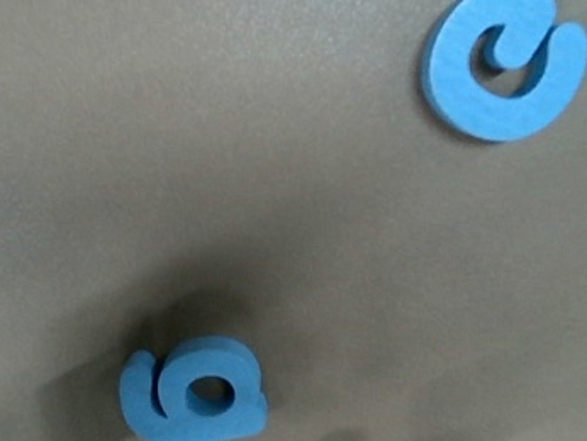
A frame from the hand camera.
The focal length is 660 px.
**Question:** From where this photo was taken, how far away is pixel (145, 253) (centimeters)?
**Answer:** 15 cm

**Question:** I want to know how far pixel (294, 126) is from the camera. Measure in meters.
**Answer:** 0.15 m

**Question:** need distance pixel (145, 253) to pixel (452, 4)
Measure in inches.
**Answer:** 3 in

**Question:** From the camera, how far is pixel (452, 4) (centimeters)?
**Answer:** 14 cm

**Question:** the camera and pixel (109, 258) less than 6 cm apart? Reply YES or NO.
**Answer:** NO

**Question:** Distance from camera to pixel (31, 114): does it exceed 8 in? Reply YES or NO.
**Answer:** NO

